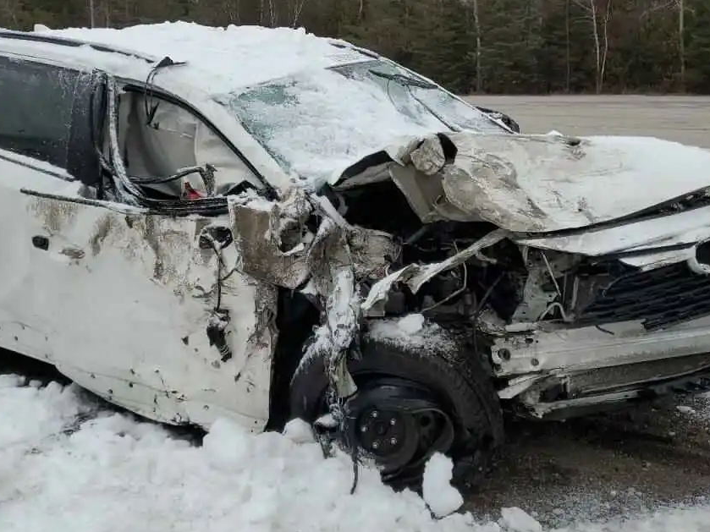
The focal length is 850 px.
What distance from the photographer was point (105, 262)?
380 cm

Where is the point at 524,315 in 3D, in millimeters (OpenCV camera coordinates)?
(650, 191, 3260)

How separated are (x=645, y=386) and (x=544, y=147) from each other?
3.54ft

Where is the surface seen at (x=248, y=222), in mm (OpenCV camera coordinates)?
(-427, -173, 3381)

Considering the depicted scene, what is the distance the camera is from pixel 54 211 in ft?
13.0

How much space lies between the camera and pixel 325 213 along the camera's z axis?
11.2 feet

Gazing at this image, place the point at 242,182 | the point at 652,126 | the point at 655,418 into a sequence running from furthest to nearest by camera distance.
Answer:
the point at 652,126
the point at 655,418
the point at 242,182

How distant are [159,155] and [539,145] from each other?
1.80 metres

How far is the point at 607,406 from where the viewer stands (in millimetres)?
3375

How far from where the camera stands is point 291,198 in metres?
3.41

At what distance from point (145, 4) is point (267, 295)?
59.5m

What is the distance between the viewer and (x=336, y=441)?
3.59 metres

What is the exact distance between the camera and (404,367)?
3340 mm

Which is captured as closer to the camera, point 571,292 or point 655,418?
point 571,292

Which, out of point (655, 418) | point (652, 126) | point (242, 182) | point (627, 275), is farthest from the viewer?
point (652, 126)

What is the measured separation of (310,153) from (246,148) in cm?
30

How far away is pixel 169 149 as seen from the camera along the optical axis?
4.06 metres

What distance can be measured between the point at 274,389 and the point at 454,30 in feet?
153

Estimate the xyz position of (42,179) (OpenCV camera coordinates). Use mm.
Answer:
(-1510, -418, 4064)

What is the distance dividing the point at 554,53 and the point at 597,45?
90.0 inches

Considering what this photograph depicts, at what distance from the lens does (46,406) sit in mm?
4252

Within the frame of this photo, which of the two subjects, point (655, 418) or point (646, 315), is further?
point (655, 418)
